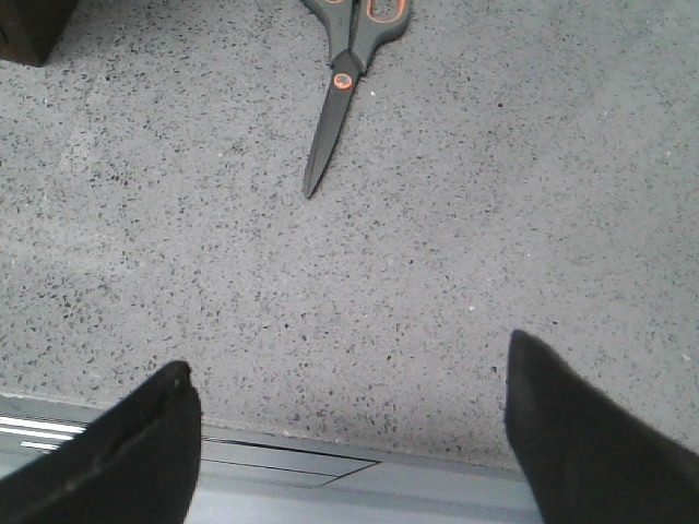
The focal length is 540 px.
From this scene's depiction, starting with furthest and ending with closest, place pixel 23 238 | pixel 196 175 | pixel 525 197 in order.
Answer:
pixel 525 197
pixel 196 175
pixel 23 238

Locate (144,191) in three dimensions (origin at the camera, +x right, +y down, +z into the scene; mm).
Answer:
(-102, -29, 273)

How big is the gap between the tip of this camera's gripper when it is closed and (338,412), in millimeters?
132

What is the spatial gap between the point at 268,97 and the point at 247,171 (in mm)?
54

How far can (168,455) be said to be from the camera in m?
0.098

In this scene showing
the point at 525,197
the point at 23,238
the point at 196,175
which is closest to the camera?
the point at 23,238

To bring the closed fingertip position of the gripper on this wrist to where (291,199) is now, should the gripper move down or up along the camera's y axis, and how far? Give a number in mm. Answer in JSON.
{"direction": "up", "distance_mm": 59}

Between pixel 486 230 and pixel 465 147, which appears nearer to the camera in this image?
pixel 486 230

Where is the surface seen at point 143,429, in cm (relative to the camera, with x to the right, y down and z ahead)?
(-3.3, 2.9, 8.8)

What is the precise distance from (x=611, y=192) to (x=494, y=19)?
148 mm

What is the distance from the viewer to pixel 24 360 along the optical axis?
0.229 m

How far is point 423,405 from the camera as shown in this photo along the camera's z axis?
24.9cm

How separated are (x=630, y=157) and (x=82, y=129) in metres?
0.321

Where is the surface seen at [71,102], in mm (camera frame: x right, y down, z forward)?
(-146, -79, 289)

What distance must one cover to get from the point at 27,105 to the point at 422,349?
0.784ft

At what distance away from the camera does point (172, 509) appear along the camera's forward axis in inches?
3.92

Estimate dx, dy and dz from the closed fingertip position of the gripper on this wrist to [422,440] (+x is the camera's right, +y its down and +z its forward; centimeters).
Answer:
(3.1, 5.4, 12.6)

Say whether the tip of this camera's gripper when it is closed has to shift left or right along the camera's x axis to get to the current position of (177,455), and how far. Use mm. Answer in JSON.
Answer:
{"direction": "left", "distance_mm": 35}

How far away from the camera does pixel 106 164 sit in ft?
0.906

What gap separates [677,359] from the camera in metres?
0.282

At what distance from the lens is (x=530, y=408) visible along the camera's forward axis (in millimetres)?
104

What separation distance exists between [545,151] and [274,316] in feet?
0.643

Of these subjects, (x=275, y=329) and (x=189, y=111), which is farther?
(x=189, y=111)

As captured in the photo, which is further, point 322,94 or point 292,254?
point 322,94

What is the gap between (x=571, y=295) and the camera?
288mm

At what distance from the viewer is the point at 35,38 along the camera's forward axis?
284mm

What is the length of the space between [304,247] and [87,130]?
0.423 ft
